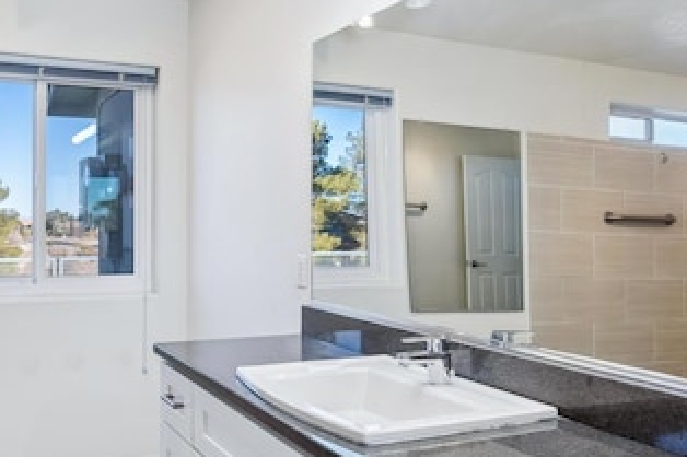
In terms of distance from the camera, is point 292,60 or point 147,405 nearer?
point 292,60

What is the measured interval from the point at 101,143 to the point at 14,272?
800mm

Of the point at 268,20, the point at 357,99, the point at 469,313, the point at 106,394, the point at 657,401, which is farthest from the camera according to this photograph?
the point at 106,394

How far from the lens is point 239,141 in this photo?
2.91 meters

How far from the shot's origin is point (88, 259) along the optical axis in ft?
10.8

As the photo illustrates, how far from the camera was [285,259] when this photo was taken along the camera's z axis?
2.59m

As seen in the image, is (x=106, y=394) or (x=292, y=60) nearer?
(x=292, y=60)

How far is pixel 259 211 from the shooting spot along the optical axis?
2.75 meters

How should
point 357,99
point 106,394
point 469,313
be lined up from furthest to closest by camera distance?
1. point 106,394
2. point 357,99
3. point 469,313

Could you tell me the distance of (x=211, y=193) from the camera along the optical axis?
3.18 m

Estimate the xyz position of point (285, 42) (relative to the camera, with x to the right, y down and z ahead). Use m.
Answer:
(-0.23, -0.70, 2.57)

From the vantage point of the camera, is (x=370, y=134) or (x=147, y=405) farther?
(x=147, y=405)

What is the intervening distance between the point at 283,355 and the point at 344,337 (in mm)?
266

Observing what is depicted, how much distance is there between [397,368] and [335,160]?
0.80m

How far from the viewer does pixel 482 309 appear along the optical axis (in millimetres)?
1827

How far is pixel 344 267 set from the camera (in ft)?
7.50

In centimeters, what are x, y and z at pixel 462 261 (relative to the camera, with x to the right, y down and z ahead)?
(30, 9, 190)

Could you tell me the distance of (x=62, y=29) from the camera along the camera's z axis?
3100 mm

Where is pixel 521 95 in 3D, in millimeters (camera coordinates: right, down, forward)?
(418, -326, 1778)

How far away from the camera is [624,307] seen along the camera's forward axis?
1540 mm

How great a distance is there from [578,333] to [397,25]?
1.00 metres

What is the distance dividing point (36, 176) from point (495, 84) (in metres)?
2.30

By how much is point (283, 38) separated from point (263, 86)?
223mm
